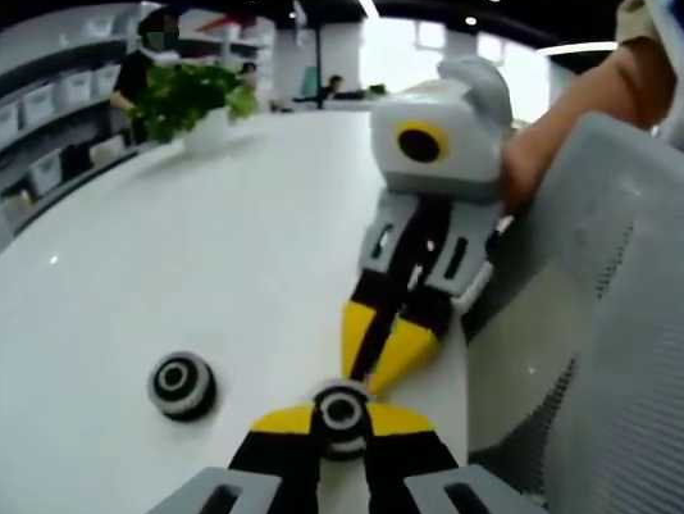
Question: Camera distance of the spot at pixel [222, 251]?
Answer: Approximately 263 mm.

Question: Where along the depth axis is the spot at pixel [500, 287], counting from the camera?
Answer: Approximately 192 mm.

Question: How far apart are the spot at pixel [287, 142] and the spot at pixel [222, 251] in real space, point to point?
Answer: Approximately 540 mm.

Question: Is the spot at pixel [287, 142] or the spot at pixel [375, 310] the nearer one?
Answer: The spot at pixel [375, 310].

Question: How far away does the spot at pixel [306, 374] sit from the point where this was shot?
Answer: Approximately 154 mm.

